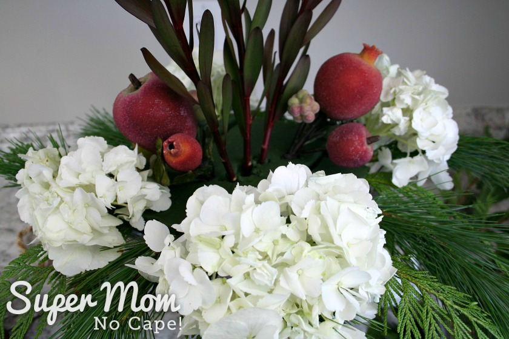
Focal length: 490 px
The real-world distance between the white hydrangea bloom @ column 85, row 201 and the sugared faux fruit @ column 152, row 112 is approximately 3.6 inches.
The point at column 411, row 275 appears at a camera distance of 15.8 inches.
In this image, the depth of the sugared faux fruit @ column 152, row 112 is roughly 16.4 inches.
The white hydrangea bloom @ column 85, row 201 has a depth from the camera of 15.5 inches.
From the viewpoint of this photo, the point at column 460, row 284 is 17.5 inches away.
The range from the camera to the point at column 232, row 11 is 16.1 inches.
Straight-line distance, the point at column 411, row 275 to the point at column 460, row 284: 3.0 inches.
